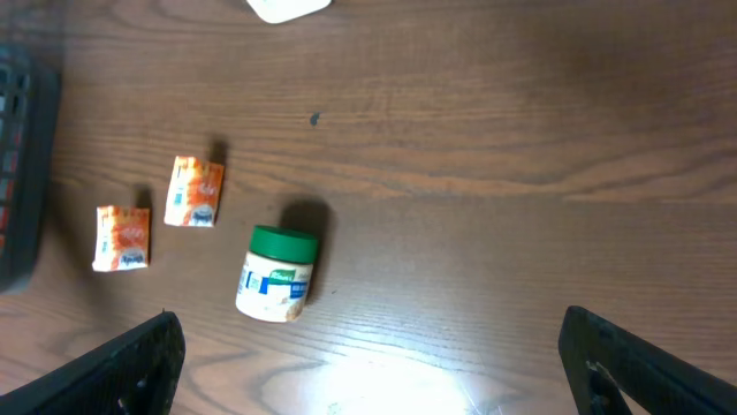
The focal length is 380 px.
Q: What is the position of the green-lidded jar relative to the gripper's fingertip point, as x, y, z in centimetres with camera axes x right, y forward, z up?
A: (-7.6, 25.4, -0.8)
Q: how far is the packet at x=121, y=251 from the camera along each axis (x right, y forward, z up)? give three numbers in centimetres.
A: (-28.2, 43.0, -5.4)
